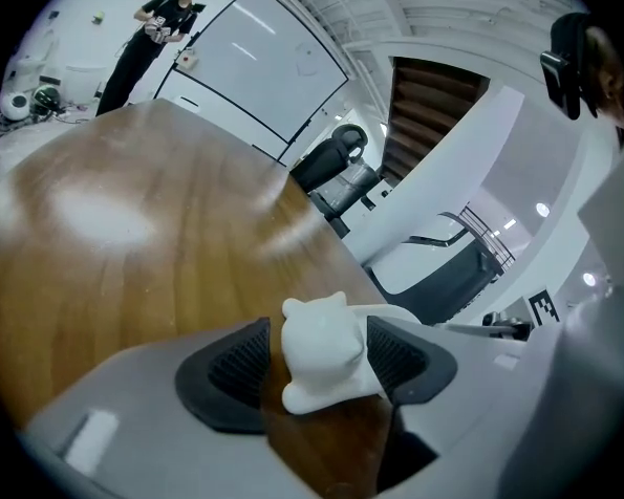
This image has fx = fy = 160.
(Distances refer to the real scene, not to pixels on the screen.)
Compute the norm of the vector from point [412, 194] to point [220, 112].
2.79 m
Give the depth of point [420, 280] relative to the camera.
0.96 m
Which is further off, point [343, 104] or point [206, 298]?
point [343, 104]
How far is it from point [328, 188] over to point [344, 186]?
0.26 m
Check whether point [344, 186] lies at a greater depth than point [412, 194]. Answer yes or no.
yes
What's the depth to point [328, 188]?
2.30 m
